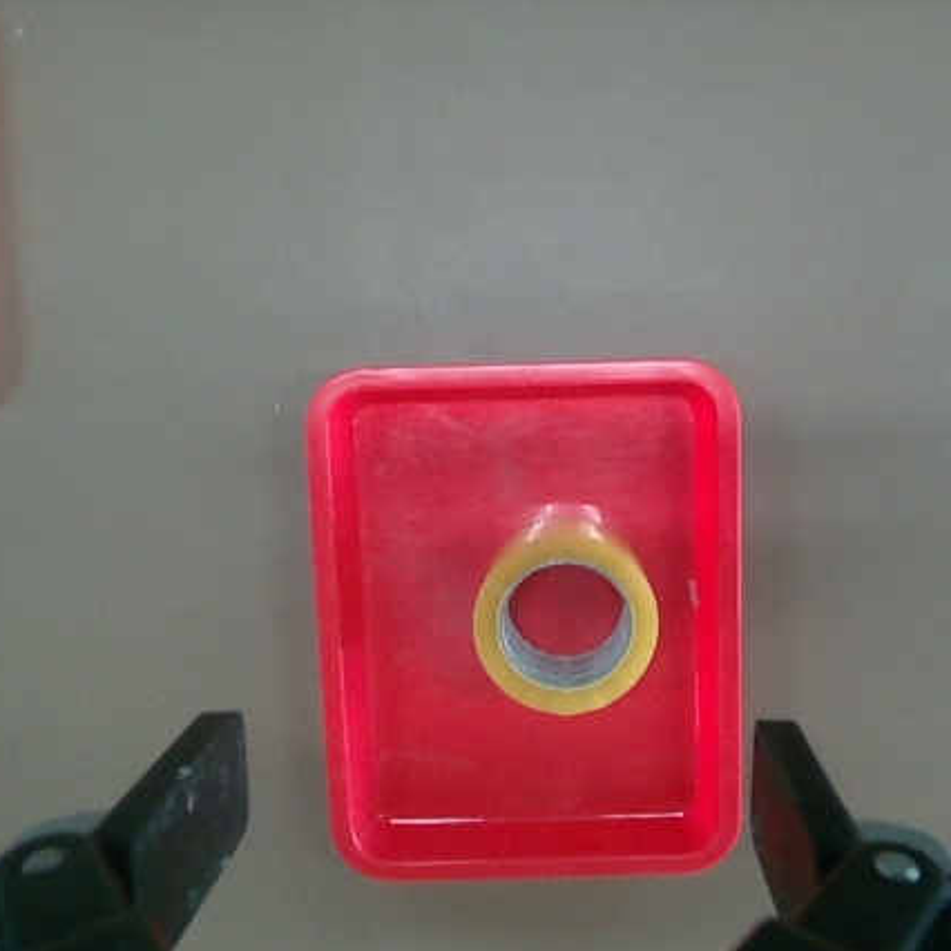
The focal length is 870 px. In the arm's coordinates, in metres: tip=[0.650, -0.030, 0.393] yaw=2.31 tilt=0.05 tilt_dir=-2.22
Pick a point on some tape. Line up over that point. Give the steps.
Tape: pixel (554, 684)
Going straight down, the gripper lands at: (546, 474)
Offset right in the picture ≈ 0.004 m
Offset up in the picture ≈ -0.126 m
Picture right, in the arm's axes = (cos(yaw), sin(yaw)) = (cos(2.31), sin(2.31)) = (-0.674, 0.739)
Picture up, in the arm's axes = (-sin(yaw), cos(yaw)) = (-0.739, -0.674)
Move = offset right * picture right + offset up * picture up = 0.004 * (-0.674, 0.739) + (-0.126) * (-0.739, -0.674) = (0.090, 0.088) m
New position = tip + move = (0.650, -0.030) + (0.090, 0.088) = (0.740, 0.058) m
Distance to move = sqrt(0.090^2 + 0.088^2) = 0.126 m
Lined up before the move (within 0.02 m)? 0.126 >= 0.02, so no
